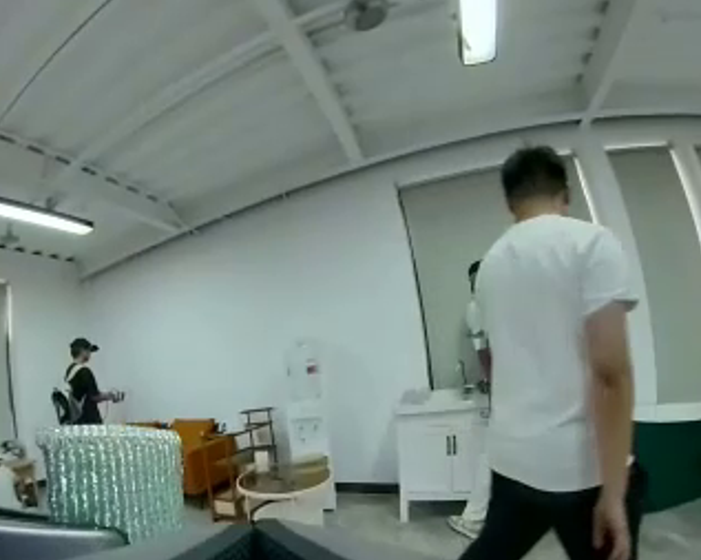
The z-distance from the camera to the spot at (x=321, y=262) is 9 ft.
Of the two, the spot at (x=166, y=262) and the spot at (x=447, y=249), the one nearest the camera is the spot at (x=447, y=249).
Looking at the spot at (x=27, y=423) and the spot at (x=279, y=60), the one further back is the spot at (x=27, y=423).
